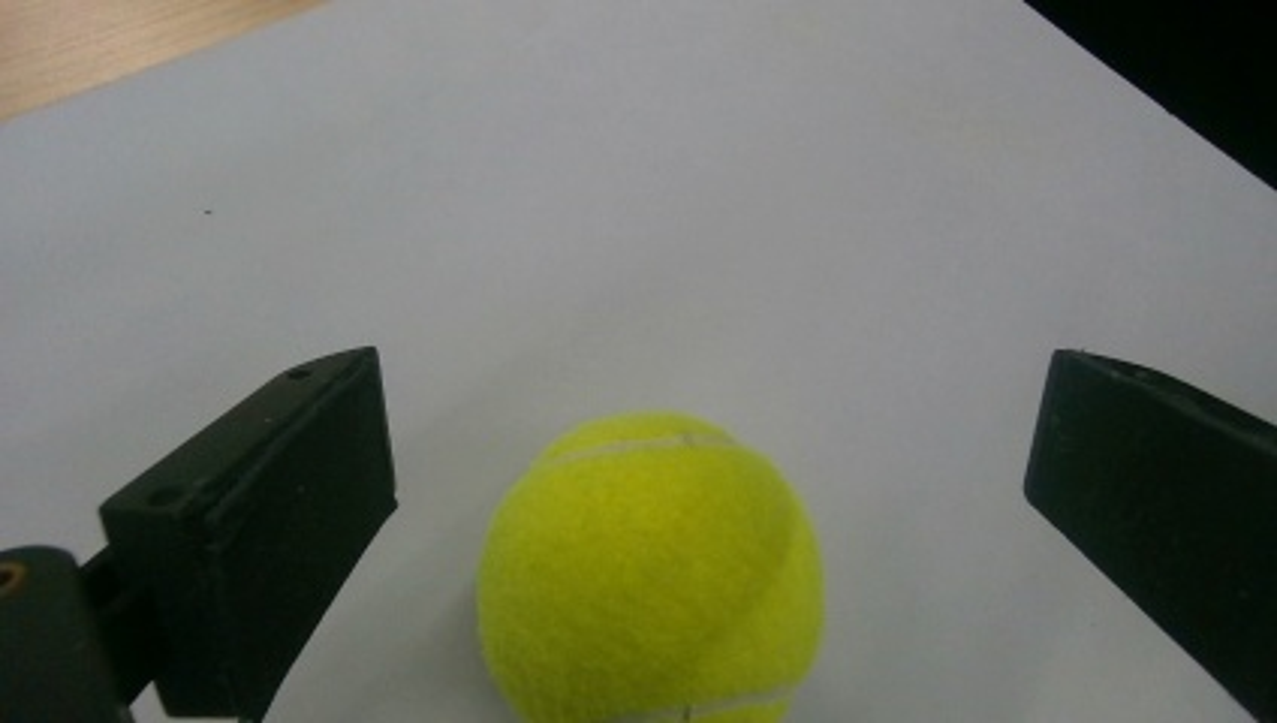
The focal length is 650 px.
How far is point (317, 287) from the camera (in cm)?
17.2
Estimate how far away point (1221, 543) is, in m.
0.07
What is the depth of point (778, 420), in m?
0.19
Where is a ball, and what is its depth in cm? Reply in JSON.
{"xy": [649, 570], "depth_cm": 9.8}
